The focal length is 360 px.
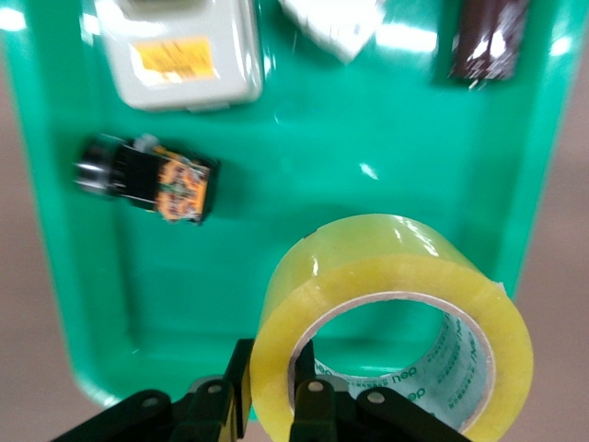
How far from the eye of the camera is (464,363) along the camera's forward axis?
0.155 metres

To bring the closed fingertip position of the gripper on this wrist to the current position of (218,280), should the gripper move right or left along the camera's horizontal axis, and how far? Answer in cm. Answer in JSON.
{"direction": "left", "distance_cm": 4.1}

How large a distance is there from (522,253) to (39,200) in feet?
0.857

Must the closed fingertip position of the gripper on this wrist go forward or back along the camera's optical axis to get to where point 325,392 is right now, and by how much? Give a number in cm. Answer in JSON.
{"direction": "back", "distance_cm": 5.0}

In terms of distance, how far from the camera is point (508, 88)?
179 mm

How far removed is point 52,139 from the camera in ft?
0.589

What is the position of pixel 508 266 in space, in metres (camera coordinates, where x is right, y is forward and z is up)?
(0.116, 0.194, -0.023)

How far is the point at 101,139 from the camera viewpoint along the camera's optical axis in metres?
0.186

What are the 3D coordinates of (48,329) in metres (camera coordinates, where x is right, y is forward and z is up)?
(-0.180, 0.255, -0.075)

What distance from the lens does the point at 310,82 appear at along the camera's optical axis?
19.0cm

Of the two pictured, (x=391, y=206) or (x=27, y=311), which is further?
(x=27, y=311)

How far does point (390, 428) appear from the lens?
0.319ft

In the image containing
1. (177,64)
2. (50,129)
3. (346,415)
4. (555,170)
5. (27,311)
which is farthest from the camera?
(27,311)

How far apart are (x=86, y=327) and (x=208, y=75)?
17.2 cm

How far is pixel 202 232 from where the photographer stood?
223 mm

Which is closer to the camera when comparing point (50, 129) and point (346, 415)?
point (346, 415)

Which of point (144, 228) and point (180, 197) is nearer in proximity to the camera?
point (180, 197)

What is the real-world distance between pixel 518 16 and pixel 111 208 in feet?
0.778

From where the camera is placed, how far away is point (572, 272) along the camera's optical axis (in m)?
0.225

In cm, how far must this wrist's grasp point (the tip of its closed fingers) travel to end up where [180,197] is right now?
9.5

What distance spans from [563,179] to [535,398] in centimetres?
16.5

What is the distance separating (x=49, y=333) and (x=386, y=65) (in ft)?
0.943

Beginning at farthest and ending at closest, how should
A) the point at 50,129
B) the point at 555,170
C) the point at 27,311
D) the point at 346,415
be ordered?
the point at 27,311
the point at 555,170
the point at 50,129
the point at 346,415

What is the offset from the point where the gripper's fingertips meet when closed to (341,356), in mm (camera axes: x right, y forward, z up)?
(41, 85, -30)

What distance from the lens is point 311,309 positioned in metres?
0.129

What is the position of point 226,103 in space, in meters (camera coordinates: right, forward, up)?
(-0.032, 0.162, 0.055)

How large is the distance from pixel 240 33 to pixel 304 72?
0.054 metres
